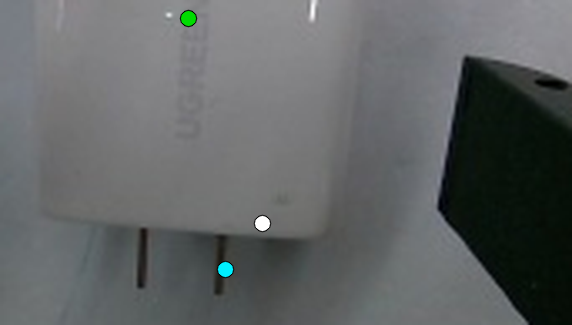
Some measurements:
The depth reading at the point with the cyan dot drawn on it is 0.138 m.
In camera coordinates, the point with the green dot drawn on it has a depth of 0.102 m.
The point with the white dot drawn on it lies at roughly 0.113 m from the camera.
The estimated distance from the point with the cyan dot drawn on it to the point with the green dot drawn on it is 0.054 m.
